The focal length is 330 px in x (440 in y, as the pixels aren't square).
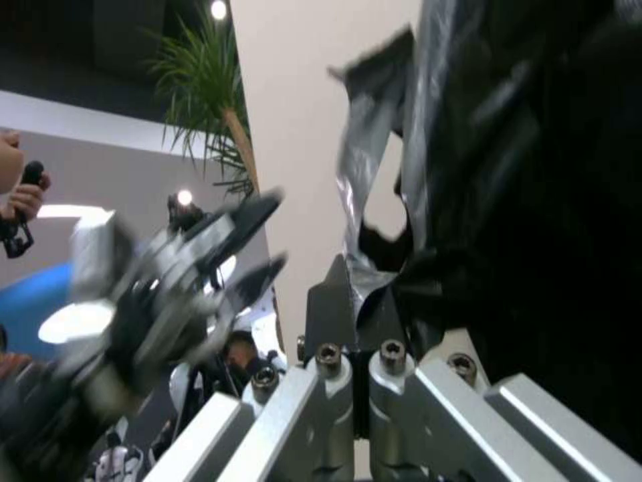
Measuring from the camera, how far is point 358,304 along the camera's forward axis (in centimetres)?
11.8

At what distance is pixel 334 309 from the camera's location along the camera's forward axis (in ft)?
0.391
